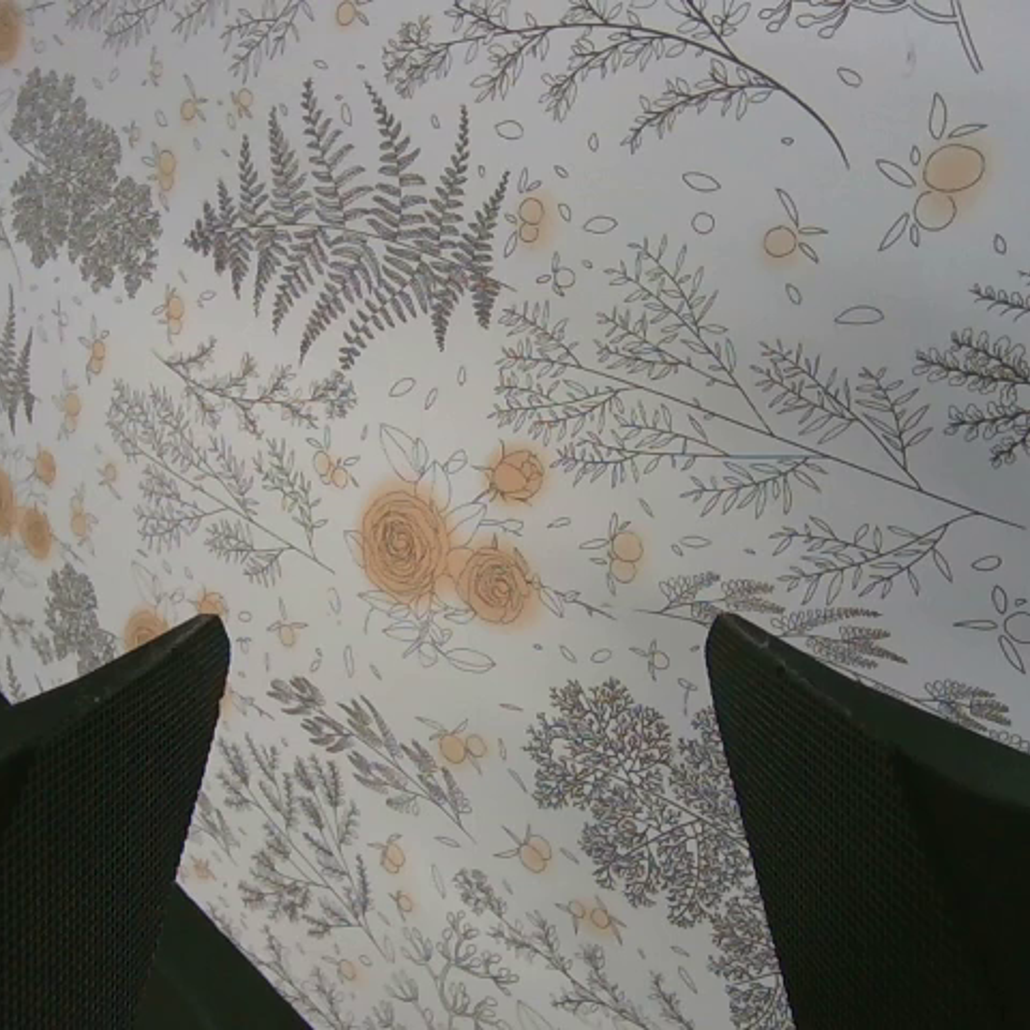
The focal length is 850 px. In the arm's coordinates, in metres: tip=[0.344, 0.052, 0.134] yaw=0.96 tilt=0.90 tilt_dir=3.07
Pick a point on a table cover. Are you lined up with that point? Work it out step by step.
Table cover: pixel (455, 344)
Where the gripper would land, going straight down: (694, 543)
Error right in the image: about -0.084 m
Error up in the image: about 0.061 m
Image right, in the arm's axes = (cos(yaw), sin(yaw)) = (cos(0.96), sin(0.96)) = (0.574, 0.819)
Image up, in the arm's axes = (-sin(yaw), cos(yaw)) = (-0.819, 0.574)
Move = error right * image right + error up * image up = -0.084 * (0.574, 0.819) + 0.061 * (-0.819, 0.574) = (-0.098, -0.034) m
New position = tip + move = (0.344, 0.052) + (-0.098, -0.034) = (0.246, 0.018) m
Distance to move = sqrt((-0.098)^2 + (-0.034)^2) = 0.104 m
Lined up (within 0.02 m)? 0.104 >= 0.02, so no
